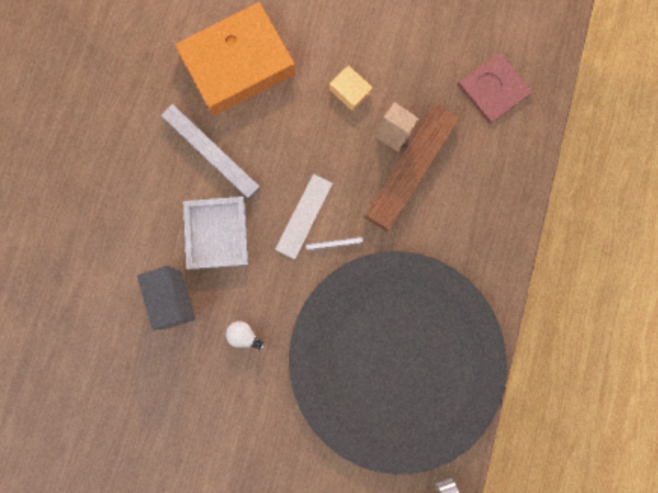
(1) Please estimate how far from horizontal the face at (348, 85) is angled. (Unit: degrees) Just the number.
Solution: 1
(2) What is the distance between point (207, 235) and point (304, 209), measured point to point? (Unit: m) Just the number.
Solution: 0.121
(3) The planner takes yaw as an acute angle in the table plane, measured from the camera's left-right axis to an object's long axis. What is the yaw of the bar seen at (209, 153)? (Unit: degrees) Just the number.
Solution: 43
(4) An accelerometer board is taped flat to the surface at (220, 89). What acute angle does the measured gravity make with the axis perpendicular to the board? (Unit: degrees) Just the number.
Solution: 1
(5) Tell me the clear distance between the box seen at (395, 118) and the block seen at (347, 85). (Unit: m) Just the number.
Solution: 0.041
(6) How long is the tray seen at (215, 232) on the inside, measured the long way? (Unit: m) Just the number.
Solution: 0.067
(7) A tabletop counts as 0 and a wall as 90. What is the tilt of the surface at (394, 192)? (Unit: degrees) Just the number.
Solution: 0
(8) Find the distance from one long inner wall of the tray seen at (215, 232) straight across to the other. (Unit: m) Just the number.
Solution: 0.058
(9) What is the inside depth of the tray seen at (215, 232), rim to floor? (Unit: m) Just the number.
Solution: 0.013
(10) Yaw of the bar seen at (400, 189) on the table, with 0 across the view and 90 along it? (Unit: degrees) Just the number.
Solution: 58
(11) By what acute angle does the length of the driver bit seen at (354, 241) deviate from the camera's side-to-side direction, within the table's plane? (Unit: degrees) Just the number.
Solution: 8
